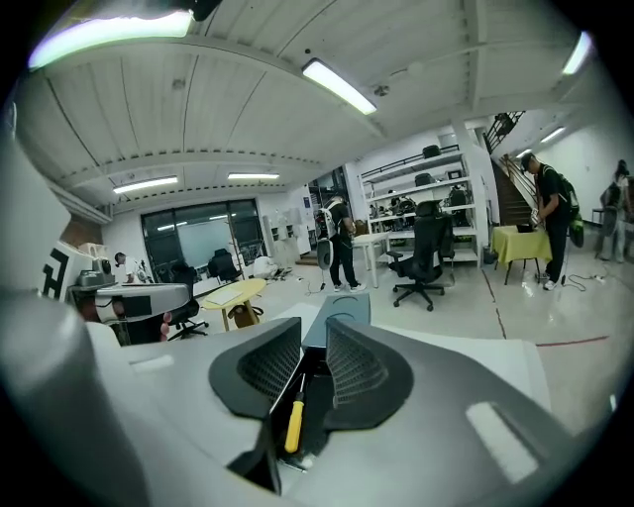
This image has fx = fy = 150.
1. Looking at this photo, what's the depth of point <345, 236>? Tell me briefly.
7.0 feet, roughly.
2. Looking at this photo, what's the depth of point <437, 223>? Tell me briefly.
4.0 feet, roughly.
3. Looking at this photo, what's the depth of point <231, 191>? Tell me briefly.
13.5 feet, roughly.
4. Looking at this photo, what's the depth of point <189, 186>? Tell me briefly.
9.9 feet, roughly.
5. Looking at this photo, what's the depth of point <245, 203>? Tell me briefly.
15.6 feet, roughly.
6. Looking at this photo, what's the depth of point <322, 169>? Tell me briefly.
13.2 feet, roughly.
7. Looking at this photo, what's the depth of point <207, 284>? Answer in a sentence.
Point <207, 284> sits about 12.3 feet away.
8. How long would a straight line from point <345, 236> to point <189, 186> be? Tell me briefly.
Close to 13.3 feet.
